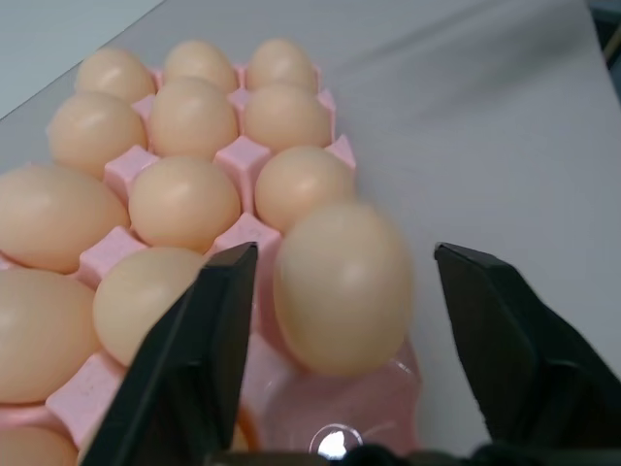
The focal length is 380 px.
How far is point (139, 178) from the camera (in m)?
0.131
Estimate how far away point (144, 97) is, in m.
0.188
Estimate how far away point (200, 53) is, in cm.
19.2
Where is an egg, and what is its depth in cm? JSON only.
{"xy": [343, 264], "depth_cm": 9.4}
